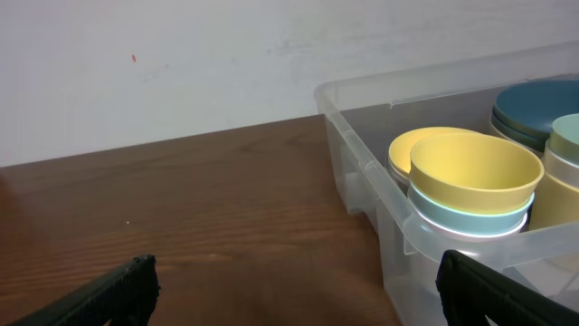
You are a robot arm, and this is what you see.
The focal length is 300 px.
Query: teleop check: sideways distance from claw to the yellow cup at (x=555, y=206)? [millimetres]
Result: Right 207 mm
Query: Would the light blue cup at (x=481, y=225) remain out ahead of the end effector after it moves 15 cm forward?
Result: No
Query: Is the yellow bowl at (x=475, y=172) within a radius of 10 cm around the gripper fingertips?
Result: No
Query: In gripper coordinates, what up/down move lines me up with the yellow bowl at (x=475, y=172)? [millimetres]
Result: Down 26 mm
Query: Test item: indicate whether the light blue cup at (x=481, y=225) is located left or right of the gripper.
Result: Right
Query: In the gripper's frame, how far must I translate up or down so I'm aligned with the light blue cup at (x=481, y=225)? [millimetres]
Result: Down 40 mm
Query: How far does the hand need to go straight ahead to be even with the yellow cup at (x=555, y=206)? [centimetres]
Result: 11.8 cm
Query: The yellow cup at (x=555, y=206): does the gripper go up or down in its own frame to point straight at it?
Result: Down
